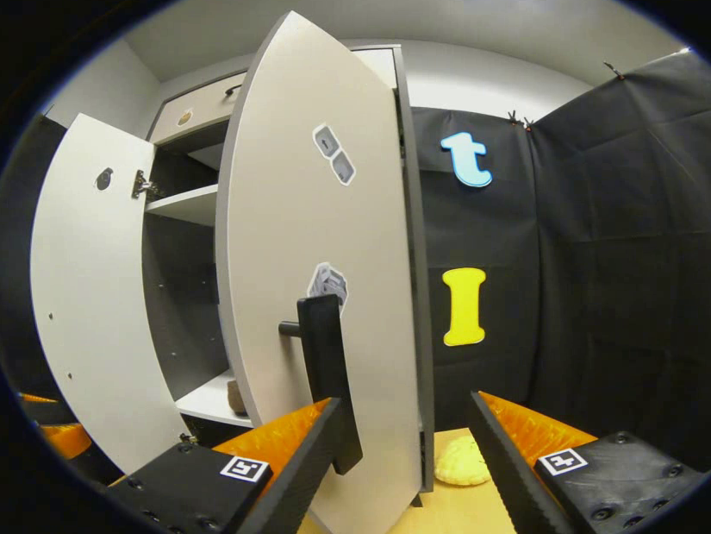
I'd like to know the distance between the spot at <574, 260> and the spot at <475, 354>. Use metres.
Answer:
Roughly 0.548 metres in a straight line.
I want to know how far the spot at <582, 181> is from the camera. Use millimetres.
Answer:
I'd estimate 662 millimetres.
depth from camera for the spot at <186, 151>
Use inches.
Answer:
18.6 inches.
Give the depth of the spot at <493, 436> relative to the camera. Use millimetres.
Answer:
Its depth is about 82 millimetres.
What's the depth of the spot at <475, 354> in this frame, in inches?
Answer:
The spot at <475, 354> sits about 36.4 inches away.
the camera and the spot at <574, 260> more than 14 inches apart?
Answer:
Yes.
